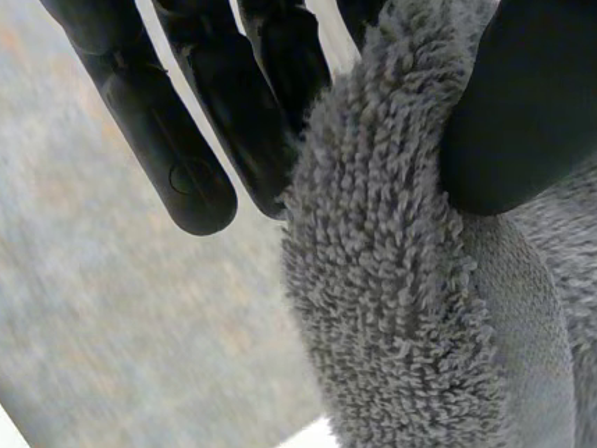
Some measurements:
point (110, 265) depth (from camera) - 0.677 metres.
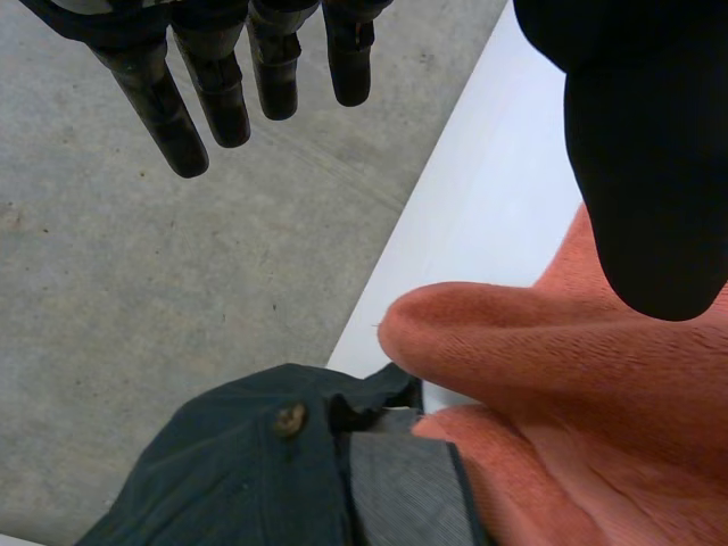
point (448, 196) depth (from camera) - 0.517 metres.
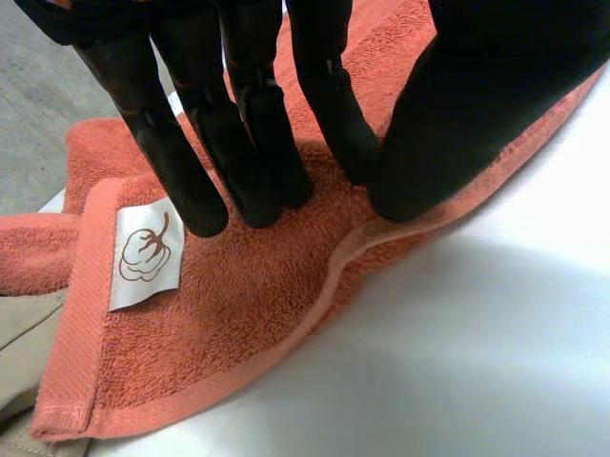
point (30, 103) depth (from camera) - 0.520 metres.
